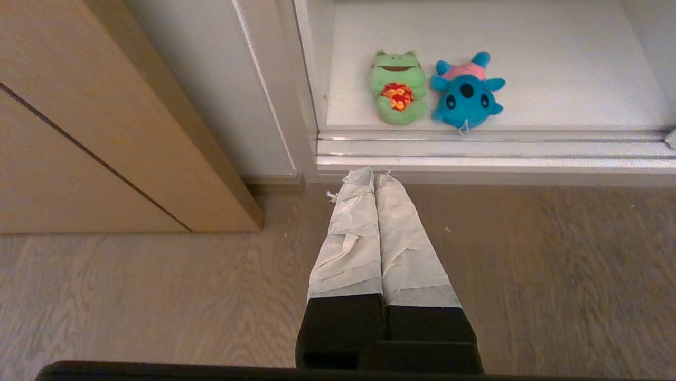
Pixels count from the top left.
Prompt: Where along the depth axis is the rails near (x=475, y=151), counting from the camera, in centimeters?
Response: 77 cm from the camera.

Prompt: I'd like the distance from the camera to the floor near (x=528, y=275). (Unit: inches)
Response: Roughly 28 in.

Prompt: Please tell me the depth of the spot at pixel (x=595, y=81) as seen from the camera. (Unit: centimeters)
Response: Roughly 81 cm.

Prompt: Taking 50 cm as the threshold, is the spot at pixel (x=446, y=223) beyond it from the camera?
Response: Yes

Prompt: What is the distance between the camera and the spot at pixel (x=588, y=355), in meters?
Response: 0.64 m from the camera.

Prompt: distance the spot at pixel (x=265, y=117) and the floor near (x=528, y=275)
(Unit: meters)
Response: About 0.62 m, straight-line.

